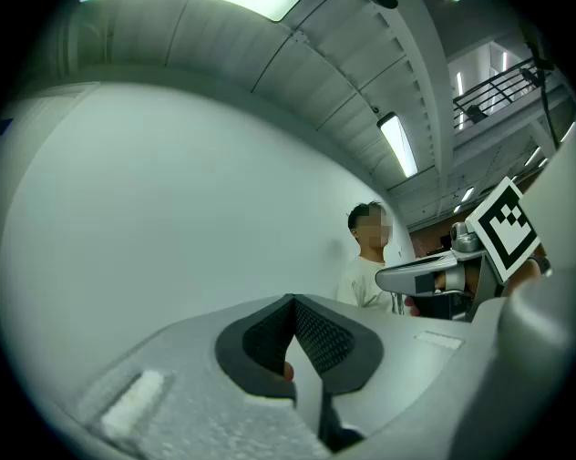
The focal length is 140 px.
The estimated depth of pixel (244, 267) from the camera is 38.3 centimetres.
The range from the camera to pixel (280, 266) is 45.6 centimetres.
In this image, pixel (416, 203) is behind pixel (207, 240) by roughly 231.9 centimetres.
